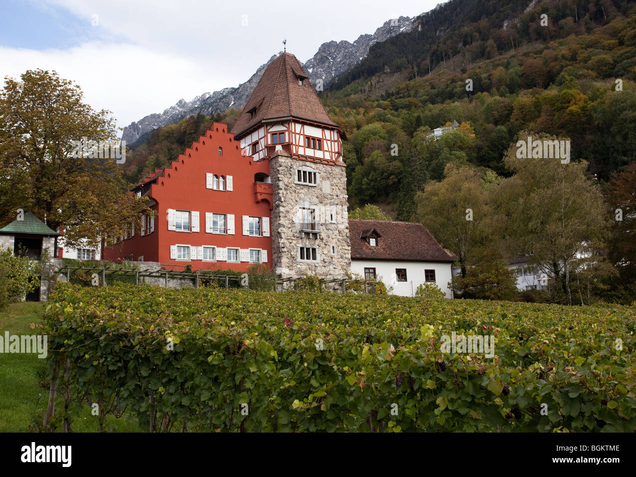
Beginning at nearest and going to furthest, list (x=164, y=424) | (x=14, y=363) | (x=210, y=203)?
1. (x=164, y=424)
2. (x=14, y=363)
3. (x=210, y=203)

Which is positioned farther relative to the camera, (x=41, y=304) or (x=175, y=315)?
(x=41, y=304)

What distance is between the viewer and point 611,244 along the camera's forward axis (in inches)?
1686

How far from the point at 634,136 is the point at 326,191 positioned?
4803 centimetres

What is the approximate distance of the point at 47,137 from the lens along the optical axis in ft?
109

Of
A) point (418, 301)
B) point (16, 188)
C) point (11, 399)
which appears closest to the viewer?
point (11, 399)

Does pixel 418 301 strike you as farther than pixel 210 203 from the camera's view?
No

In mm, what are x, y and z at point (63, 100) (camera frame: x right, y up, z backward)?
(-17077, 9260, -34295)

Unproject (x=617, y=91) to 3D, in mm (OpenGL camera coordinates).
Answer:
(41068, 20157, -69756)

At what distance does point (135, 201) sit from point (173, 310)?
2387cm

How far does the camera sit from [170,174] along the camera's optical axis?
119ft

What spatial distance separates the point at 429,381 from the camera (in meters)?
4.91

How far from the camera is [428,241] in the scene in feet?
154

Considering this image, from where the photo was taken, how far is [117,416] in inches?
351

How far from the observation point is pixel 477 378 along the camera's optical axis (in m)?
4.83

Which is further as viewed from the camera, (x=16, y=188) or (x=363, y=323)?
(x=16, y=188)

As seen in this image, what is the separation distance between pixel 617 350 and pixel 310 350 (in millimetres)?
3954

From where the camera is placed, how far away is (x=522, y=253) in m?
42.9

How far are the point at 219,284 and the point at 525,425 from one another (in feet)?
99.1

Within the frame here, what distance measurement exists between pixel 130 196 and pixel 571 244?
33330 millimetres

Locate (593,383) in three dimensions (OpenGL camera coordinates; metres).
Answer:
(2.35, -1.24, -4.34)

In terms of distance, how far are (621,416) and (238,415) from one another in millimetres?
4161

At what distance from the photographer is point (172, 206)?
35796mm
